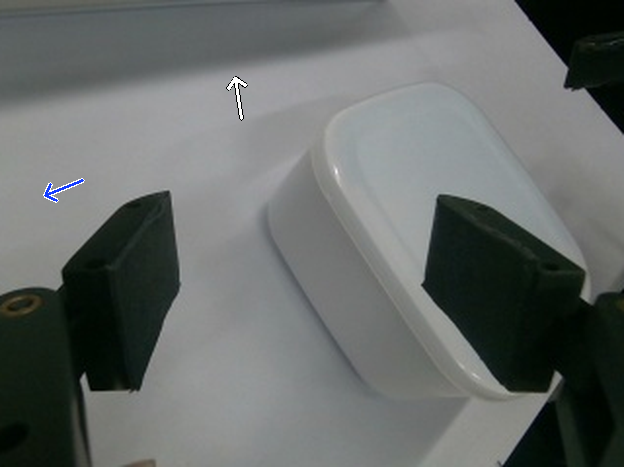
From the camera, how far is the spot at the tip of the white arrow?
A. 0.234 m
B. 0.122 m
A.
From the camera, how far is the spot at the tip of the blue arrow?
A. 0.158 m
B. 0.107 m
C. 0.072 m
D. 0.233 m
A.
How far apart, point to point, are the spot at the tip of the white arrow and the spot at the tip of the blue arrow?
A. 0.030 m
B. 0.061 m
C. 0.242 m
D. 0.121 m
D.
